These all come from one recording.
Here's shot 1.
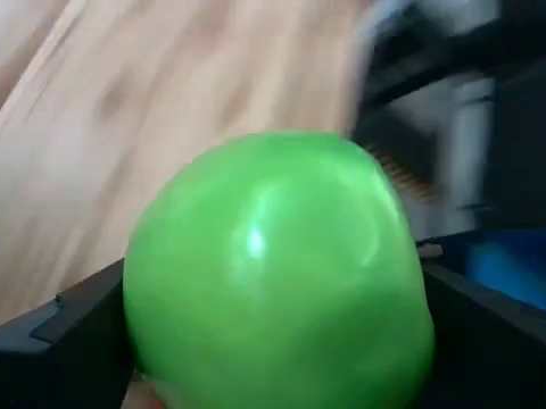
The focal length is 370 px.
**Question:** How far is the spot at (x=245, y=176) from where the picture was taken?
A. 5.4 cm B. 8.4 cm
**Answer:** B. 8.4 cm

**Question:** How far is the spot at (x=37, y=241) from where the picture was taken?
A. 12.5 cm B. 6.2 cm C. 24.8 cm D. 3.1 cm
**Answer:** C. 24.8 cm

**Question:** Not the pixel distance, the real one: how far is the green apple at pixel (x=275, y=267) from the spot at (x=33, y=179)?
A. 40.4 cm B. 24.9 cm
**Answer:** B. 24.9 cm

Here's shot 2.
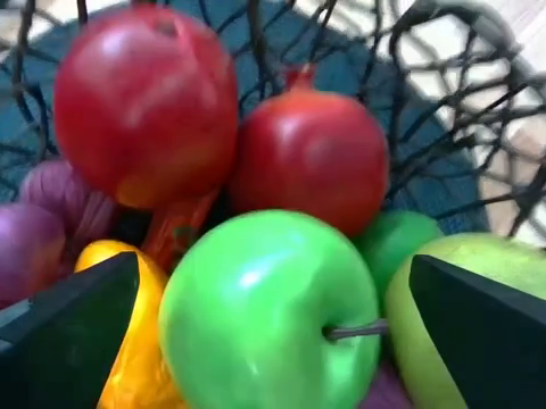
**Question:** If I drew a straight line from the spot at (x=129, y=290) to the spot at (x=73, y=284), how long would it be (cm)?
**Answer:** 1.9 cm

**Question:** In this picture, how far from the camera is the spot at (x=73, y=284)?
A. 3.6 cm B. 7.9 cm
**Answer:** B. 7.9 cm

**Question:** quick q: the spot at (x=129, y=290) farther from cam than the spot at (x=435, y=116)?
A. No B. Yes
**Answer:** A. No

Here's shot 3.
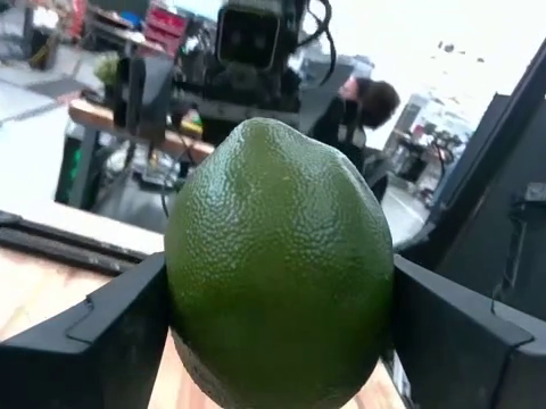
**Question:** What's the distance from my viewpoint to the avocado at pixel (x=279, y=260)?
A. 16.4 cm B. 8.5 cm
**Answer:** B. 8.5 cm

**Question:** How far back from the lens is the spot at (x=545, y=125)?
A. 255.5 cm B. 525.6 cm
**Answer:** A. 255.5 cm

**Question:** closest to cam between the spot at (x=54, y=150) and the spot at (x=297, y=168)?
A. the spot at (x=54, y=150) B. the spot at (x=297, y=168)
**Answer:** B. the spot at (x=297, y=168)

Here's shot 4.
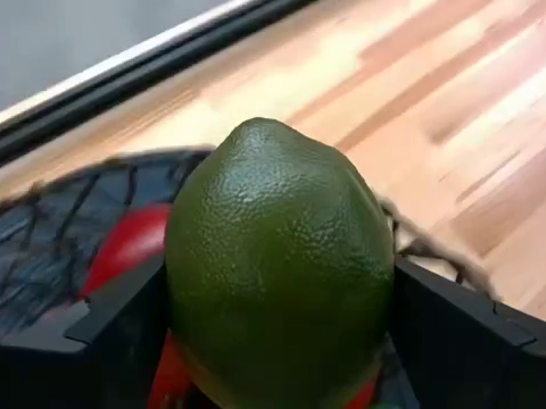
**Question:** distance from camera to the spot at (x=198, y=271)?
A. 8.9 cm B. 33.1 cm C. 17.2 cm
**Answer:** A. 8.9 cm

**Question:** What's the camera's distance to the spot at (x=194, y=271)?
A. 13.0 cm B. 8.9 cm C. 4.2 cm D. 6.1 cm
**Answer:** B. 8.9 cm

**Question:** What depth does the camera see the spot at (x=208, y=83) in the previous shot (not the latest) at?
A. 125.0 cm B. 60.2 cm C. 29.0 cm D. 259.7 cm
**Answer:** C. 29.0 cm

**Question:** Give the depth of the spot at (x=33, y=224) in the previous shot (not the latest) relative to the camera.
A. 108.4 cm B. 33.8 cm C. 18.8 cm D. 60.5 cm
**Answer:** D. 60.5 cm

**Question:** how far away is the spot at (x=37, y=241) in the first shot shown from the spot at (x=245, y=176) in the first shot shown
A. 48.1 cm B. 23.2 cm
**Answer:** B. 23.2 cm

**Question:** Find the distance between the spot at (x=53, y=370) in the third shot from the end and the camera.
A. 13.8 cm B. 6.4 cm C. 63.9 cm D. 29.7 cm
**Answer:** B. 6.4 cm

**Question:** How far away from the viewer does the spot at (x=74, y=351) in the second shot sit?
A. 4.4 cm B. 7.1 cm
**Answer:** B. 7.1 cm

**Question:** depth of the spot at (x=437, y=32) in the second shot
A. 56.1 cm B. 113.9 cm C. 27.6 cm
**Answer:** C. 27.6 cm

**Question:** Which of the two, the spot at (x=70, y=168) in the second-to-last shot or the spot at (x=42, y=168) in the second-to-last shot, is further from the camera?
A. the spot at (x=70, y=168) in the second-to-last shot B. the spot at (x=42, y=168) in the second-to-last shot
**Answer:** B. the spot at (x=42, y=168) in the second-to-last shot

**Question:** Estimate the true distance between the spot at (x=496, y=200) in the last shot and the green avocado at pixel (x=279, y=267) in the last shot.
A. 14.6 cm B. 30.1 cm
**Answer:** B. 30.1 cm

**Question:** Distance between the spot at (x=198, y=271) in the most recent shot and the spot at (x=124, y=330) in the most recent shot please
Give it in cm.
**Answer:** 2.3 cm

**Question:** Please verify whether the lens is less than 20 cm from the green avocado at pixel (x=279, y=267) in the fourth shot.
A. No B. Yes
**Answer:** B. Yes

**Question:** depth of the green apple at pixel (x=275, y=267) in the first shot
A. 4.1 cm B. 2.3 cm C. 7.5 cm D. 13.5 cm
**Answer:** C. 7.5 cm

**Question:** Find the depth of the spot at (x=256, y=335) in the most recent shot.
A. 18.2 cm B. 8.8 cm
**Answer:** B. 8.8 cm

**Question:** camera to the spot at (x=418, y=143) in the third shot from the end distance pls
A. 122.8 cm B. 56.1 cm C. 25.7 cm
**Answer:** C. 25.7 cm

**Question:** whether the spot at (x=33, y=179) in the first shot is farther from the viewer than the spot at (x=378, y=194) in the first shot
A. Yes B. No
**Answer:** A. Yes

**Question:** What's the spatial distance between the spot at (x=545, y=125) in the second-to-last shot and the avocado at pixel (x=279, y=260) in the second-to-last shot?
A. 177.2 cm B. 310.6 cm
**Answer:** B. 310.6 cm

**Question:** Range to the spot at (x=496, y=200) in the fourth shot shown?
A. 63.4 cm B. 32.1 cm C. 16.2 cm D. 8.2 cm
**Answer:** B. 32.1 cm

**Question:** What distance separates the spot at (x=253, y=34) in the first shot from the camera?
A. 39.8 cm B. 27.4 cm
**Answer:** A. 39.8 cm

